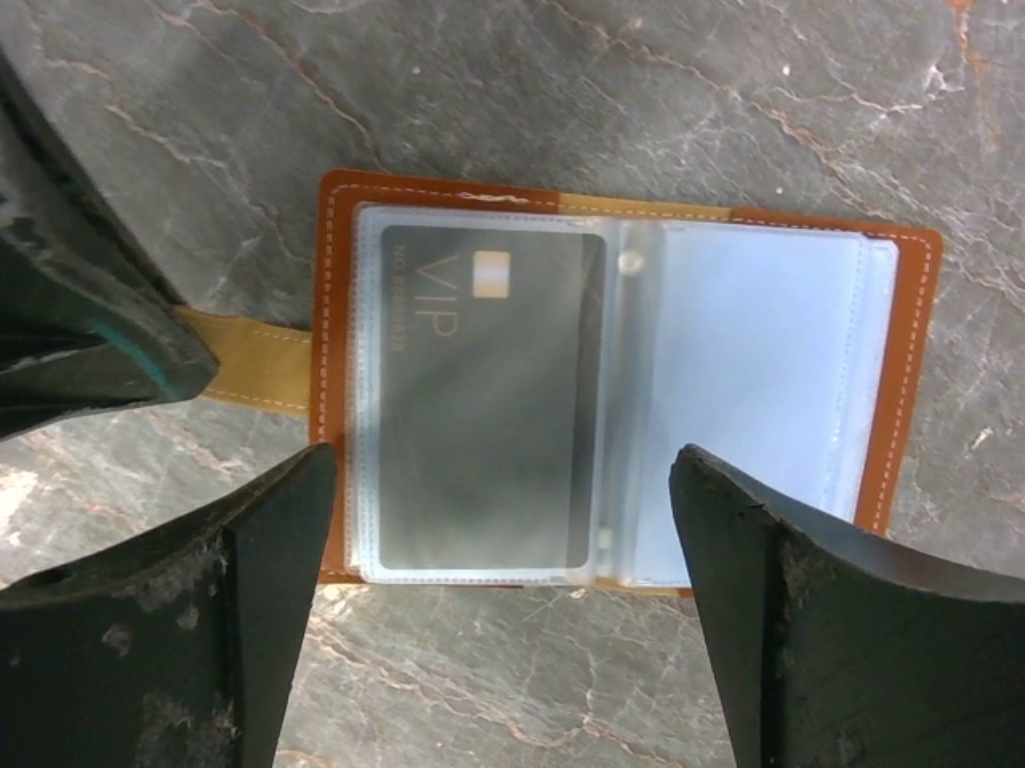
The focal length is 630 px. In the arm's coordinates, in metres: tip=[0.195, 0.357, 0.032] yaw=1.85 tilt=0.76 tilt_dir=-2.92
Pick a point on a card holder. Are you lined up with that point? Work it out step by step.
Card holder: pixel (538, 359)
Spot straight below the gripper: (498, 450)
Offset right in the image ~ 0.010 m
Offset up in the image ~ 0.023 m
Image right, in the arm's axes = (cos(yaw), sin(yaw)) = (cos(1.85), sin(1.85)) = (-0.276, 0.961)
Image up, in the arm's axes = (-sin(yaw), cos(yaw)) = (-0.961, -0.276)
Move = offset right * image right + offset up * image up = 0.010 * (-0.276, 0.961) + 0.023 * (-0.961, -0.276) = (-0.025, 0.003) m
Goal = tip + move = (0.195, 0.357) + (-0.025, 0.003) = (0.170, 0.360) m
Length of the move = sqrt((-0.025)**2 + 0.003**2) = 0.025 m
Lined up (within 0.02 m)? 0.025 >= 0.02, so no
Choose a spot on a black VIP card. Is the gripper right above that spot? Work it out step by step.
Black VIP card: pixel (492, 311)
Spot straight below the gripper: (498, 450)
Offset right in the image ~ -0.001 m
Offset up in the image ~ 0.036 m
Image right, in the arm's axes = (cos(yaw), sin(yaw)) = (cos(1.85), sin(1.85)) = (-0.276, 0.961)
Image up, in the arm's axes = (-sin(yaw), cos(yaw)) = (-0.961, -0.276)
Move = offset right * image right + offset up * image up = -0.001 * (-0.276, 0.961) + 0.036 * (-0.961, -0.276) = (-0.034, -0.011) m
Goal = tip + move = (0.195, 0.357) + (-0.034, -0.011) = (0.161, 0.346) m
Length of the move = sqrt((-0.034)**2 + (-0.011)**2) = 0.036 m
Lined up (within 0.02 m)? 0.036 >= 0.02, so no
